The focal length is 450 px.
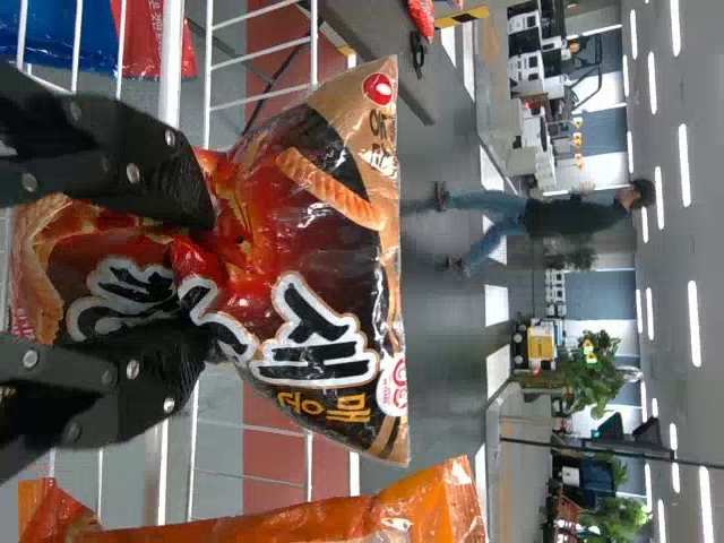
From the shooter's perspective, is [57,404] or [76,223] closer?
[57,404]

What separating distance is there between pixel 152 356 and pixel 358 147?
89 mm

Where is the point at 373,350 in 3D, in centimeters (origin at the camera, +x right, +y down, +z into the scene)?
(0.2, 2.6, 14.0)

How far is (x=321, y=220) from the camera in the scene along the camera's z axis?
138mm

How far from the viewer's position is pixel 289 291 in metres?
0.14

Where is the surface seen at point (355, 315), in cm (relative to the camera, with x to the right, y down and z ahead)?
(-0.4, 1.4, 13.9)

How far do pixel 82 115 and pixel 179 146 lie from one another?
3.6 cm

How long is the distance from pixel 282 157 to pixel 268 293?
4.4 cm

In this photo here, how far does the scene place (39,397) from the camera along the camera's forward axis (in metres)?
0.10

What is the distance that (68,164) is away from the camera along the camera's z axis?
0.11 metres

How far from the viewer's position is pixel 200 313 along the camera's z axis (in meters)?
0.14

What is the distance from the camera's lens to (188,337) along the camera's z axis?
14.1 cm

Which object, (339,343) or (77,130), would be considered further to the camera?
(339,343)

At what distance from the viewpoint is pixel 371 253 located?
0.14 m

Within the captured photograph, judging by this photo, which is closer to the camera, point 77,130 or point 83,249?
point 77,130

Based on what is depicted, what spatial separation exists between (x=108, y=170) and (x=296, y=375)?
0.258ft

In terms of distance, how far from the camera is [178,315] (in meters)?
0.15

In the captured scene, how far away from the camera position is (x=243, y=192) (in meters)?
0.15

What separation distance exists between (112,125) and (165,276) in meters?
0.05

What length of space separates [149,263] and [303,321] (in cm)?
5.7

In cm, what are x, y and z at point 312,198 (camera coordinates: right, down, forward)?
(-1.7, -2.2, 13.8)
